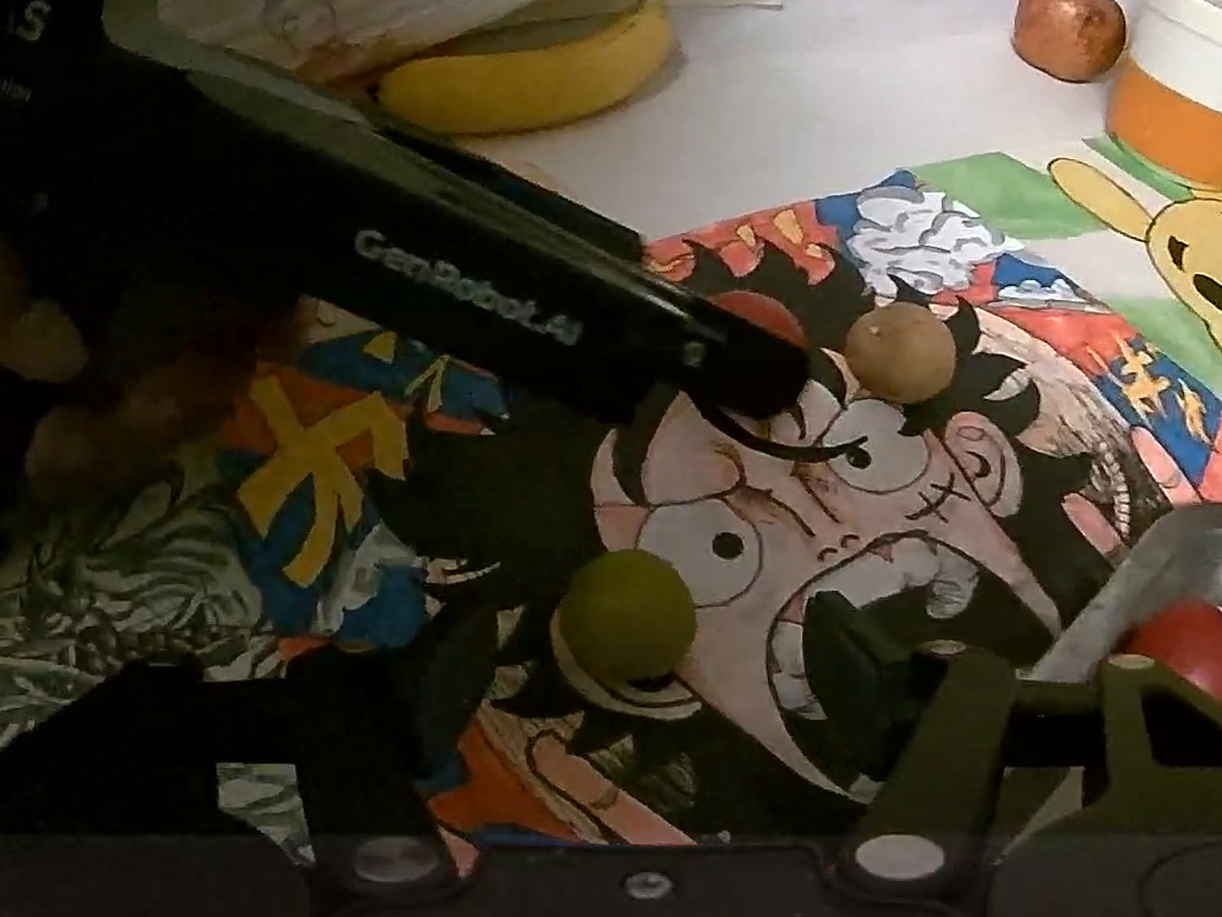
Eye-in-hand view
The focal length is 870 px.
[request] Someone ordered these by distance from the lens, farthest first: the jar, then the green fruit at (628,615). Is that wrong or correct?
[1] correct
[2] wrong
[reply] [1]
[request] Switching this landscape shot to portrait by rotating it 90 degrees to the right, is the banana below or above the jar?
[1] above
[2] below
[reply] [1]
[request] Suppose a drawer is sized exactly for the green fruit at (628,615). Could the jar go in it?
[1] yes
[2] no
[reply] [2]
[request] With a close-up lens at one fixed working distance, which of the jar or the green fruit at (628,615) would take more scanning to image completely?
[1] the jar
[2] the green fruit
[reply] [1]
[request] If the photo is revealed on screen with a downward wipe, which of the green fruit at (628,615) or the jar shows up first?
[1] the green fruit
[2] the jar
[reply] [2]
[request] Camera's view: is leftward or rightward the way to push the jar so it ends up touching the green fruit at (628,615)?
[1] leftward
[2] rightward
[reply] [1]
